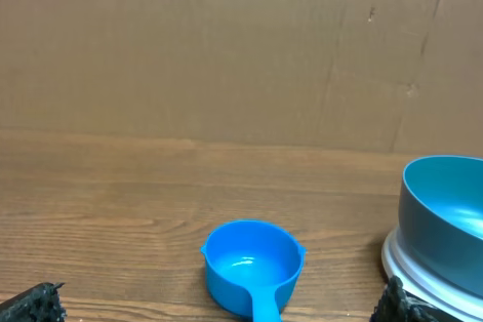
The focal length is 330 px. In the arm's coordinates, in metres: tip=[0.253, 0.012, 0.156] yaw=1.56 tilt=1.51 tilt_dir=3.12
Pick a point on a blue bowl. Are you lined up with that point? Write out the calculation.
Blue bowl: at (475, 202)
Where the gripper would land if it went straight down: below the image
Error right in the image: about 0.279 m
Error up in the image: about 0.235 m
Image right, in the arm's axes = (cos(yaw), sin(yaw)) = (cos(1.56), sin(1.56)) = (0.011, 1.000)
Image up, in the arm's axes = (-sin(yaw), cos(yaw)) = (-1.000, 0.011)
Move = error right * image right + error up * image up = 0.279 * (0.011, 1.000) + 0.235 * (-1.000, 0.011) = (-0.232, 0.282) m
Goal = tip + move = (0.253, 0.012) + (-0.232, 0.282) = (0.021, 0.294) m
Length of the move = sqrt((-0.232)^2 + 0.282^2) = 0.365 m
Lined up (within 0.02 m)? 0.365 >= 0.02, so no
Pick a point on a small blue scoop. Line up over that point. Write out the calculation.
Small blue scoop: at (254, 253)
Where the gripper would land if it went straight down: below the image
Error right in the image: about 0.042 m
Error up in the image: about 0.192 m
Image right, in the arm's axes = (cos(yaw), sin(yaw)) = (cos(1.56), sin(1.56)) = (0.011, 1.000)
Image up, in the arm's axes = (-sin(yaw), cos(yaw)) = (-1.000, 0.011)
Move = error right * image right + error up * image up = 0.042 * (0.011, 1.000) + 0.192 * (-1.000, 0.011) = (-0.192, 0.044) m
Goal = tip + move = (0.253, 0.012) + (-0.192, 0.044) = (0.061, 0.056) m
Length of the move = sqrt((-0.192)^2 + 0.044^2) = 0.197 m
Lined up before the move (within 0.02 m)? 0.197 >= 0.02, so no
